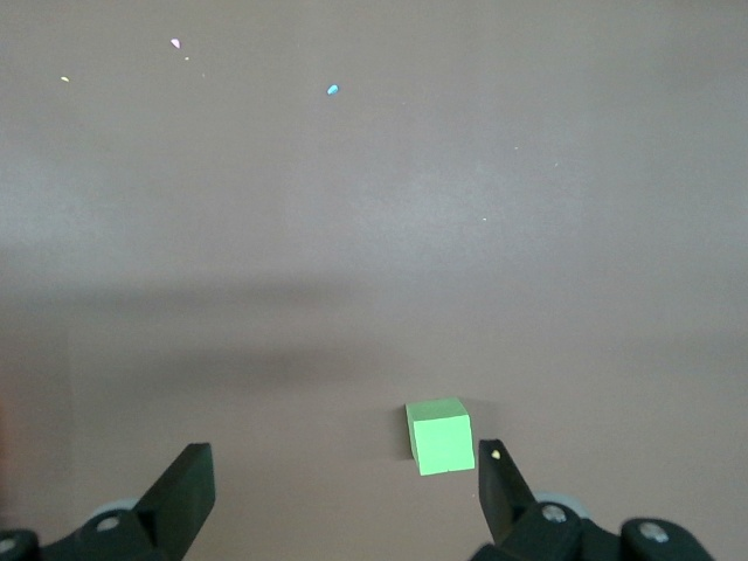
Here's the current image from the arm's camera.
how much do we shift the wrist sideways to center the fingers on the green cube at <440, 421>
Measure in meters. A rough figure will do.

Right by 0.08 m

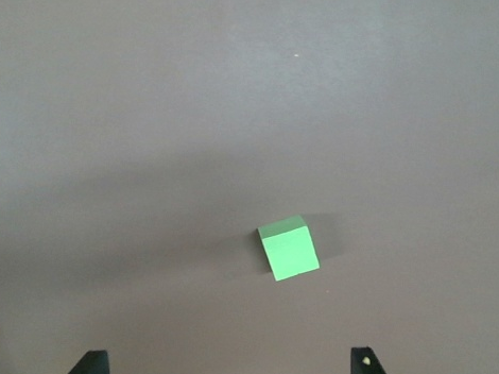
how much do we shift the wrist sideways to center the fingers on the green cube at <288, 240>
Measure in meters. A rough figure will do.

Right by 0.05 m

